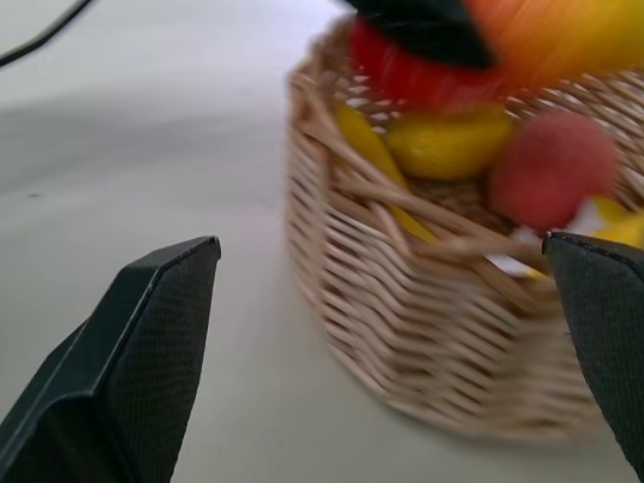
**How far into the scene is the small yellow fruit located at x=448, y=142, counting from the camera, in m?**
It's about 0.246m away.

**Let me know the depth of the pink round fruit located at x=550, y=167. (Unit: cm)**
Its depth is about 22.6cm.

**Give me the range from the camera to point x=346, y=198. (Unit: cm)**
Its depth is about 14.7cm.

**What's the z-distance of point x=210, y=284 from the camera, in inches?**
It's about 3.9in away.

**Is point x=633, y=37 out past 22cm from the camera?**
nope

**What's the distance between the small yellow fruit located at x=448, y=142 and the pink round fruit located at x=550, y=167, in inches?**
The distance is about 2.0in.

